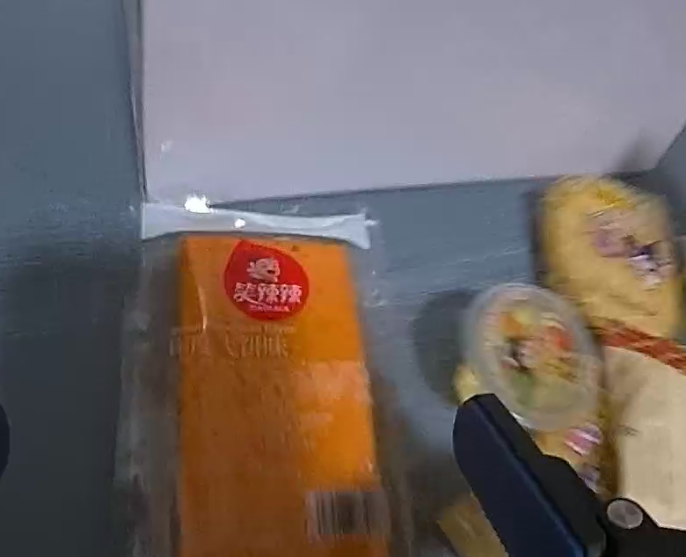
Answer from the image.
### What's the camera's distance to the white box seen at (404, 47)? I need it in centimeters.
15.3 cm

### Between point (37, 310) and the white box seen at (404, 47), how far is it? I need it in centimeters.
14.0 cm

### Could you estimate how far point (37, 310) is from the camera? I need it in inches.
5.8 in

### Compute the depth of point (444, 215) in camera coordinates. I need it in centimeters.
21.6 cm

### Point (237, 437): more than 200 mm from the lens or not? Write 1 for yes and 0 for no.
0

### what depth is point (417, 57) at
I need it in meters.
0.159 m

